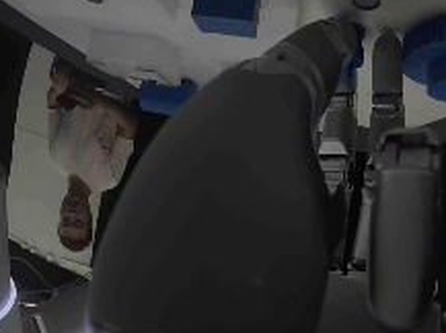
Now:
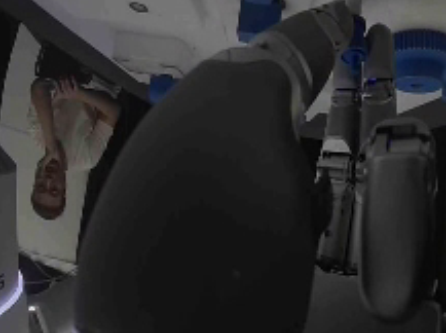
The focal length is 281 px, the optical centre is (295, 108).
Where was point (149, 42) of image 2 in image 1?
[124, 41]
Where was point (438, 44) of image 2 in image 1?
out of view
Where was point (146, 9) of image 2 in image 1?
out of view
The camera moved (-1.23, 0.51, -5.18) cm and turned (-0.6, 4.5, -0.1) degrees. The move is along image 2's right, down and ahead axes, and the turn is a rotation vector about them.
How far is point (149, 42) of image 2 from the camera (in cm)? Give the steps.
In image 1: (124, 41)
Lens distortion: too large to triangulate
Depth by eye ≈ 22.5 cm
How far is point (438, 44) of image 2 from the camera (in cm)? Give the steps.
In image 1: out of view, so can't triangulate
Depth by eye ≈ 15.8 cm
